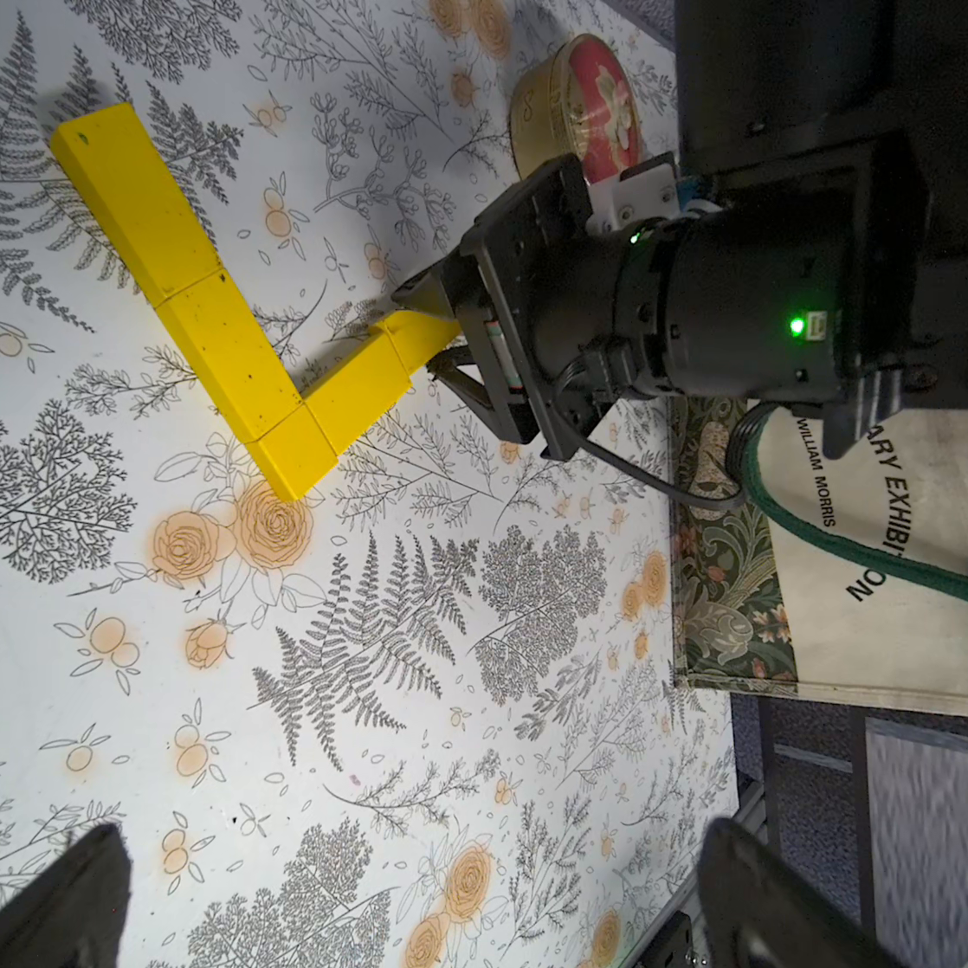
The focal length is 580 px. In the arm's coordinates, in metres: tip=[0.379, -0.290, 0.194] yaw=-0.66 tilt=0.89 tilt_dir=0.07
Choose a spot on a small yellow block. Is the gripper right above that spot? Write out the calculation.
Small yellow block: pixel (290, 452)
Where the gripper would land: (103, 688)
Error right in the image ≈ 0.066 m
Error up in the image ≈ 0.089 m
Image right, in the arm's axes = (cos(yaw), sin(yaw)) = (cos(-0.66), sin(-0.66)) = (0.790, -0.613)
Image up, in the arm's axes = (-sin(yaw), cos(yaw)) = (0.613, 0.790)
Move = error right × image right + error up × image up = 0.066 × (0.790, -0.613) + 0.089 × (0.613, 0.790) = (0.107, 0.030) m
Goal = tip + move = (0.379, -0.290) + (0.107, 0.030) = (0.486, -0.260) m
Distance to move = √(0.107² + 0.030²) = 0.111 m
Lined up (within 0.02 m)? 0.111 ≥ 0.02, so no
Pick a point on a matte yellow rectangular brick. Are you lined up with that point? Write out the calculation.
Matte yellow rectangular brick: pixel (106, 153)
Where the gripper would land: (103, 688)
Error right in the image ≈ -0.012 m
Error up in the image ≈ 0.180 m
Image right, in the arm's axes = (cos(yaw), sin(yaw)) = (cos(-0.66), sin(-0.66)) = (0.790, -0.613)
Image up, in the arm's axes = (-sin(yaw), cos(yaw)) = (0.613, 0.790)
Move = error right × image right + error up × image up = -0.012 × (0.790, -0.613) + 0.180 × (0.613, 0.790) = (0.101, 0.150) m
Goal = tip + move = (0.379, -0.290) + (0.101, 0.150) = (0.480, -0.140) m
Distance to move = √(0.101² + 0.150²) = 0.181 m
Lined up (within 0.02 m)? 0.181 ≥ 0.02, so no
